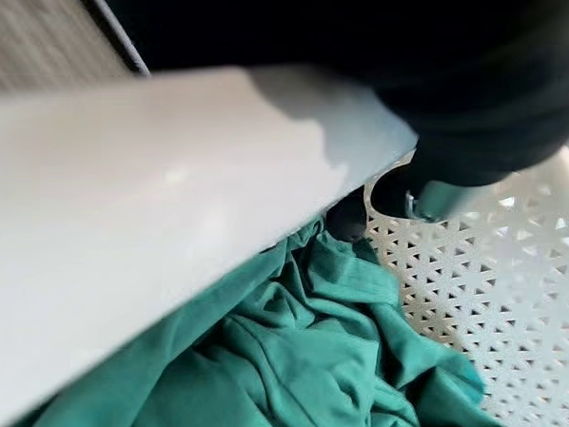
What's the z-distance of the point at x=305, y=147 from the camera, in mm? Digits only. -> 70
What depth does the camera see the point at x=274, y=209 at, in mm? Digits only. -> 68
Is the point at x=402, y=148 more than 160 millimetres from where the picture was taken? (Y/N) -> N
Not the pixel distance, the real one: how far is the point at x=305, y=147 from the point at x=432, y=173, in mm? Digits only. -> 45
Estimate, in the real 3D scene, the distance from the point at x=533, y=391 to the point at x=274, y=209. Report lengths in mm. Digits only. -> 291
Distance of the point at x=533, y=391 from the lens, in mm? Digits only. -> 224
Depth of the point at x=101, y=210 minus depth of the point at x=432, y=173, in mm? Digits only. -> -43
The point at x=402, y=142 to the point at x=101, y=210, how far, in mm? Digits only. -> 79
